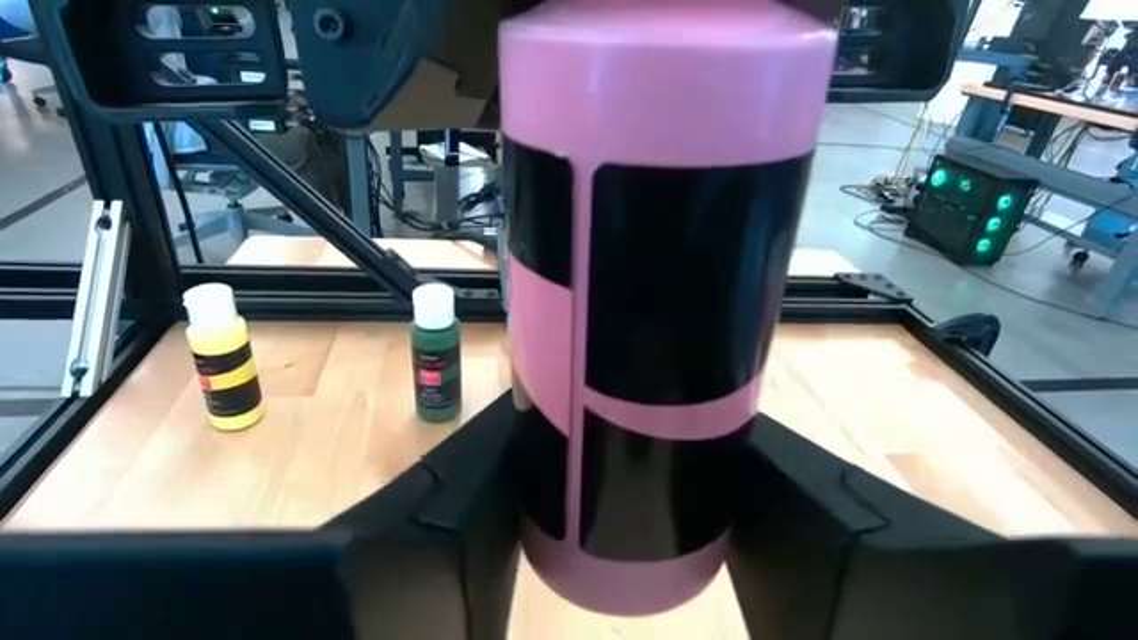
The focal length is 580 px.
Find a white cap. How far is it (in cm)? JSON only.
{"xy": [432, 296], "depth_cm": 38.4}
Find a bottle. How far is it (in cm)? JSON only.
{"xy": [216, 331], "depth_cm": 36.0}
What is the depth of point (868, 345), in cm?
57.3
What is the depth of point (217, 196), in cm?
223.8
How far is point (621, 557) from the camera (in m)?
0.078
